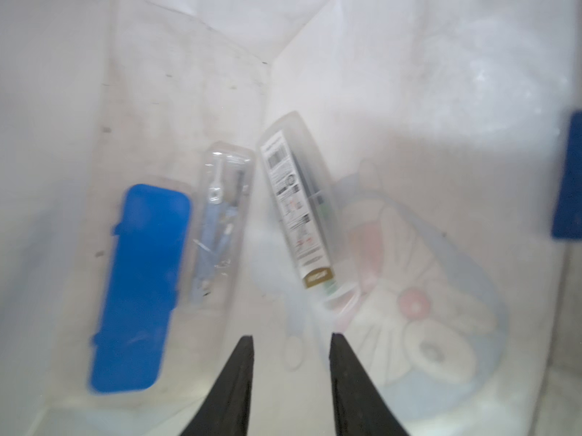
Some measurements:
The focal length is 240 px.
* **point (x=235, y=396) or point (x=228, y=248) farther away:** point (x=228, y=248)
* **point (x=246, y=132) → point (x=235, y=396) length (inches):** 8.2
* **Euclidean distance point (x=266, y=104) to point (x=266, y=203) (inches):** 3.4
* **viewer distance to point (x=266, y=203) (inches):** 8.7
* **distant one of point (x=367, y=391), point (x=266, y=104):** point (x=266, y=104)
* **camera range to point (x=349, y=402) (inches):** 2.9
* **point (x=246, y=132) depth from viewpoint (inches):** 9.2
* **dist point (x=367, y=391) to point (x=349, y=402) (inches):** 0.3
